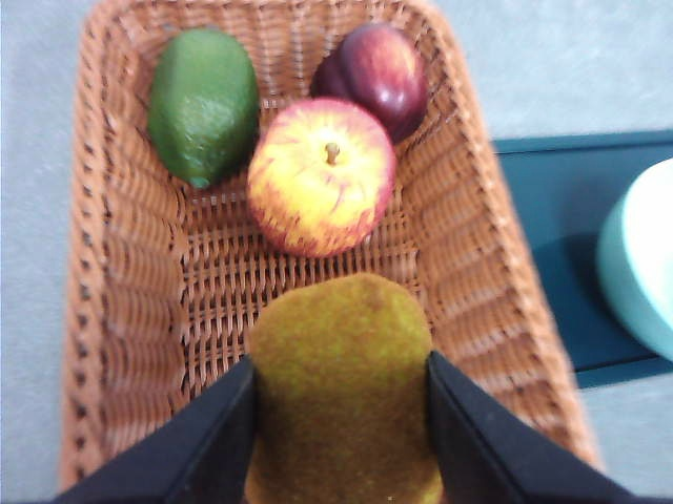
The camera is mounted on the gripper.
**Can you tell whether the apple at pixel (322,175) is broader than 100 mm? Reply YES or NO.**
NO.

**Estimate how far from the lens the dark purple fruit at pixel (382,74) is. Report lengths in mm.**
240 mm.

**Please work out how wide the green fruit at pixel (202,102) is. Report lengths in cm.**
5.3 cm.

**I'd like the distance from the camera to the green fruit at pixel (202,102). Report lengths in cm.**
22.9 cm.

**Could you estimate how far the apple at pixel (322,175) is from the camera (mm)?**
206 mm.

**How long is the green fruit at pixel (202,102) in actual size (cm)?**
8.1 cm.

